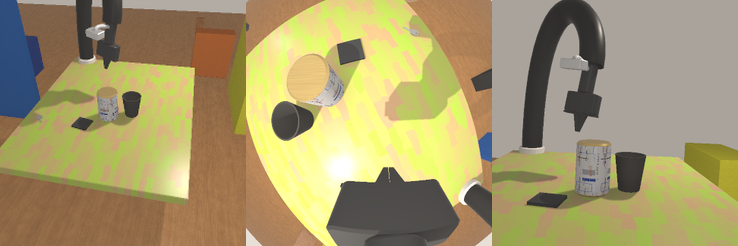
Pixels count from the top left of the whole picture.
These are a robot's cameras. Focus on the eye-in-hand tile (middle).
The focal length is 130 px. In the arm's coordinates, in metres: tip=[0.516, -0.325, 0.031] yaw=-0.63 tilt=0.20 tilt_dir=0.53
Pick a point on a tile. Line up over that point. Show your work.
Tile: at (350, 51)
Spot straight below the gripper: (381, 147)
Offset right in the image: about -0.071 m
Offset up in the image: about 0.216 m
Image right, in the arm's axes = (cos(yaw), sin(yaw)) = (cos(-0.63), sin(-0.63)) = (0.808, -0.589)
Image up, in the arm's axes = (-sin(yaw), cos(yaw)) = (0.589, 0.808)
Move = offset right * image right + offset up * image up = -0.071 * (0.808, -0.589) + 0.216 * (0.589, 0.808) = (0.070, 0.216) m
Goal = tip + move = (0.516, -0.325) + (0.070, 0.216) = (0.586, -0.109) m
Length of the move = sqrt(0.070^2 + 0.216^2) = 0.227 m
Already lined up (within 0.02 m)? 0.227 >= 0.02, so no
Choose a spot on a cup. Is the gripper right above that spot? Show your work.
Cup: at (289, 120)
Spot straight below the gripper: (381, 147)
Offset right in the image: about -0.202 m
Offset up in the image: about 0.058 m
Image right, in the arm's axes = (cos(yaw), sin(yaw)) = (cos(-0.63), sin(-0.63)) = (0.808, -0.589)
Image up, in the arm's axes = (-sin(yaw), cos(yaw)) = (0.589, 0.808)
Move = offset right * image right + offset up * image up = -0.202 * (0.808, -0.589) + 0.058 * (0.589, 0.808) = (-0.129, 0.166) m
Goal = tip + move = (0.516, -0.325) + (-0.129, 0.166) = (0.387, -0.159) m
Length of the move = sqrt((-0.129)^2 + 0.166^2) = 0.210 m
Lined up (within 0.02 m)? 0.210 >= 0.02, so no
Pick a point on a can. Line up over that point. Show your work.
Can: at (314, 81)
Spot straight below the gripper: (381, 147)
Offset right in the image: about -0.100 m
Offset up in the image: about 0.114 m
Image right, in the arm's axes = (cos(yaw), sin(yaw)) = (cos(-0.63), sin(-0.63)) = (0.808, -0.589)
Image up, in the arm's axes = (-sin(yaw), cos(yaw)) = (0.589, 0.808)
Move = offset right * image right + offset up * image up = -0.100 * (0.808, -0.589) + 0.114 * (0.589, 0.808) = (-0.014, 0.151) m
Goal = tip + move = (0.516, -0.325) + (-0.014, 0.151) = (0.502, -0.174) m
Length of the move = sqrt((-0.014)^2 + 0.151^2) = 0.152 m
Already lined up (within 0.02 m)? 0.152 >= 0.02, so no
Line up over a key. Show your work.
Key: at (412, 31)
Spot straight below the gripper: (381, 147)
Offset right in the image: about 0.081 m
Offset up in the image: about 0.290 m
Image right, in the arm's axes = (cos(yaw), sin(yaw)) = (cos(-0.63), sin(-0.63)) = (0.808, -0.589)
Image up, in the arm's axes = (-sin(yaw), cos(yaw)) = (0.589, 0.808)
Move = offset right * image right + offset up * image up = 0.081 * (0.808, -0.589) + 0.290 * (0.589, 0.808) = (0.236, 0.187) m
Goal = tip + move = (0.516, -0.325) + (0.236, 0.187) = (0.752, -0.138) m
Length of the move = sqrt(0.236^2 + 0.187^2) = 0.301 m
Already lined up (within 0.02 m)? 0.301 >= 0.02, so no
